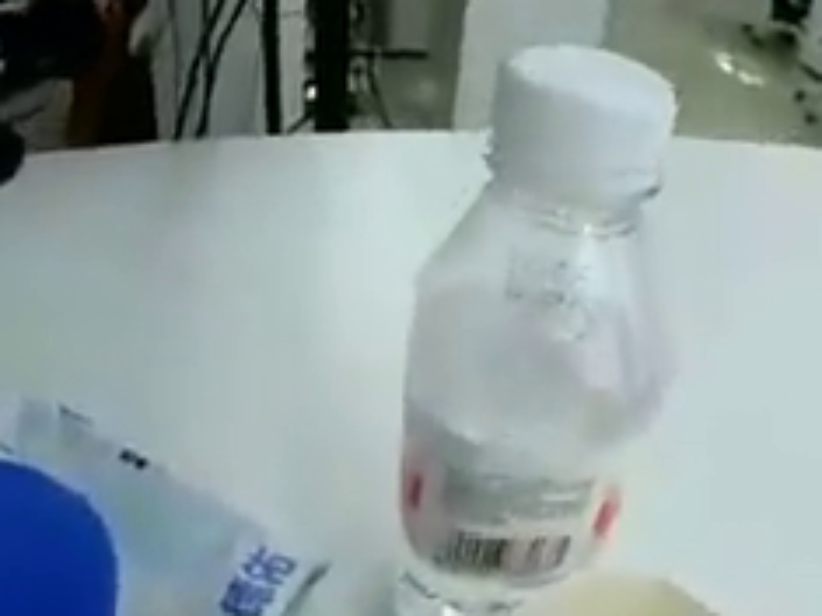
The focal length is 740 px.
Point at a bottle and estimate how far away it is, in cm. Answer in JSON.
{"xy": [536, 337], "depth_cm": 13.5}
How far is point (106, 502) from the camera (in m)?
0.230
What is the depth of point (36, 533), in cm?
21.5
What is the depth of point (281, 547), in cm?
22.7
